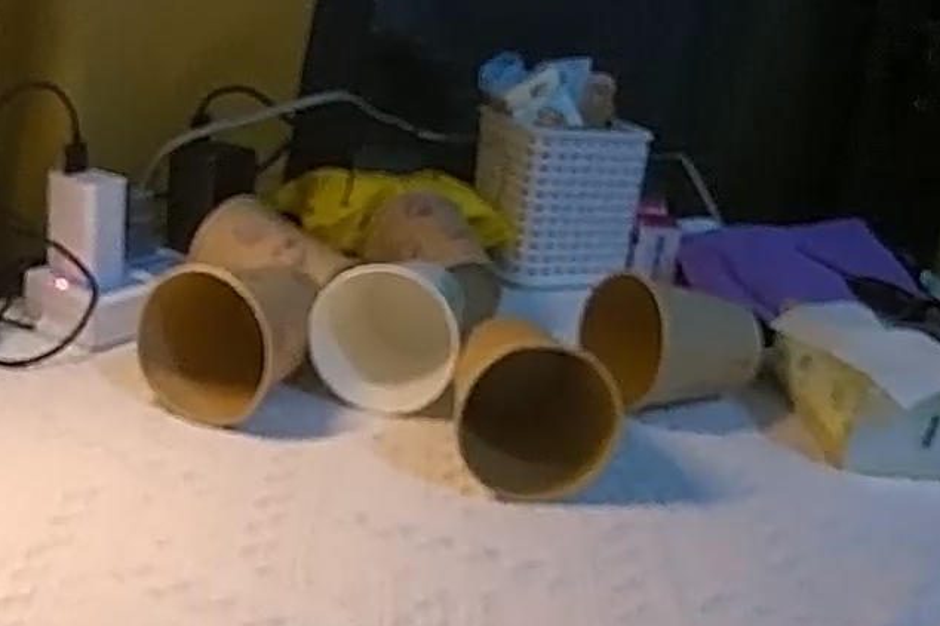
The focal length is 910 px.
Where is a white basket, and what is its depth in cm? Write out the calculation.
Pixel: (562, 186)
Opposite edges: (549, 287), (566, 128)
Size in the image = sqrt((566 - 549)^2 + (287 - 128)^2) = 160 px
True size ≈ 11.3 cm
Depth = focal length * true size / size in the image = 910 * 11.3 / 160 = 64.3 cm
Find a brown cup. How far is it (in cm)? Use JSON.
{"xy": [226, 340], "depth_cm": 44.0}
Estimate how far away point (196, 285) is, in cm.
40.5
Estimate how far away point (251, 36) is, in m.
0.524
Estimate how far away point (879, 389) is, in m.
0.426
